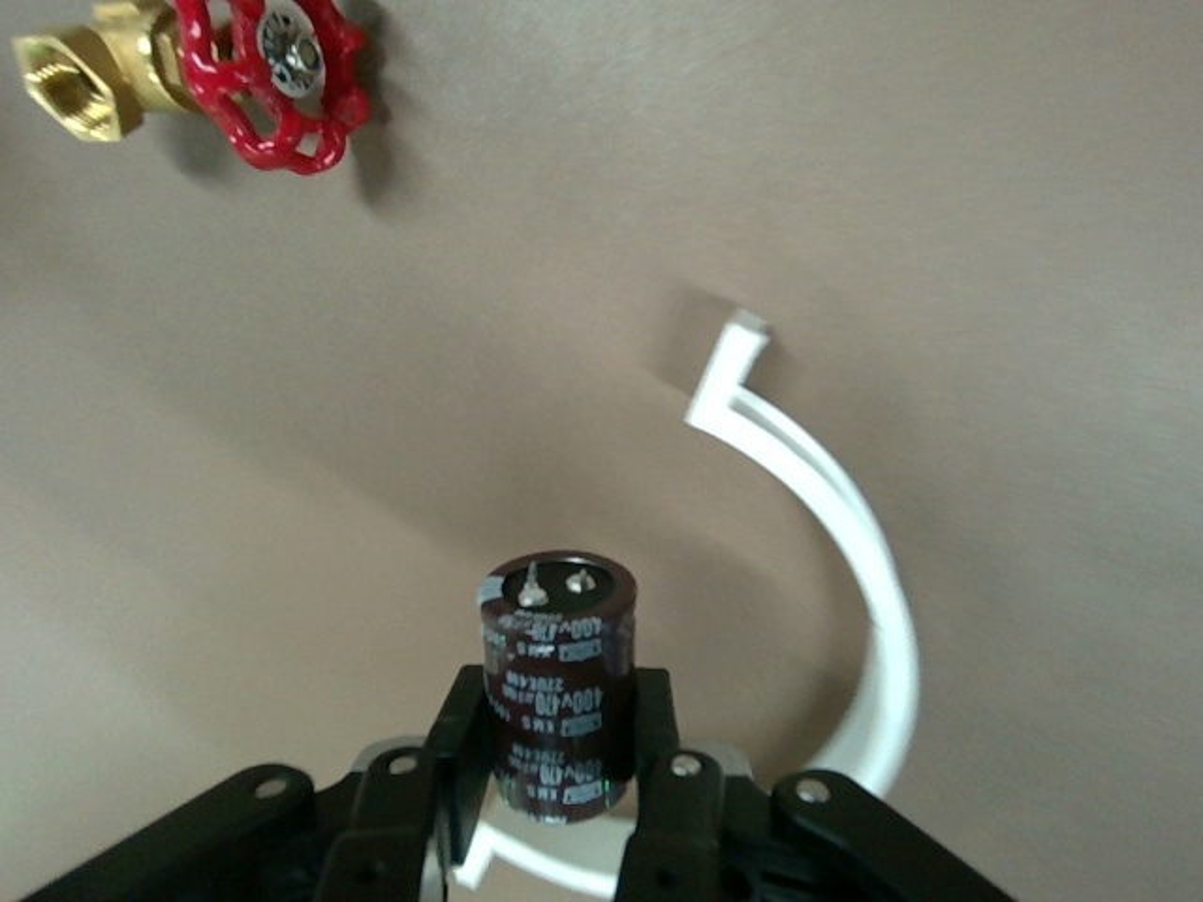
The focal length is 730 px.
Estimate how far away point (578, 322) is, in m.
0.20
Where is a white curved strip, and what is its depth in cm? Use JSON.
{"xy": [871, 564], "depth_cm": 17.3}
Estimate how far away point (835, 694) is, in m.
0.21
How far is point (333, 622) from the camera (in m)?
0.25
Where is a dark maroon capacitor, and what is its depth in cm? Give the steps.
Position in the image: (555, 675)
Edge pixels: (558, 551), (558, 822)
Size in pixels = 822 − 551 = 271 px
Actual size ≈ 5.2 cm
Depth = focal length × actual size / size in pixels = 730 × 5.2 / 271 = 14.0 cm
